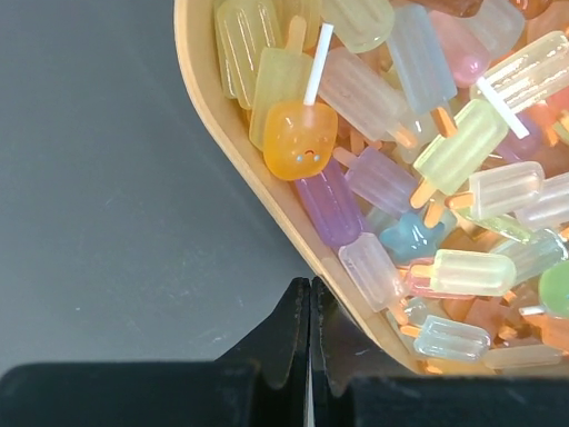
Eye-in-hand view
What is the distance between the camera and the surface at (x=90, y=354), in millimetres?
173

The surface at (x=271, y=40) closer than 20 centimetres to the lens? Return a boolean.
True

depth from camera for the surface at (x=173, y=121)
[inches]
5.7

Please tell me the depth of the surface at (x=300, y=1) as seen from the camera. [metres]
0.111

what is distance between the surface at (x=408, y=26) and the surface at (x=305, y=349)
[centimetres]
8.5

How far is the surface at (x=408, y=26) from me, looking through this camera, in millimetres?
113

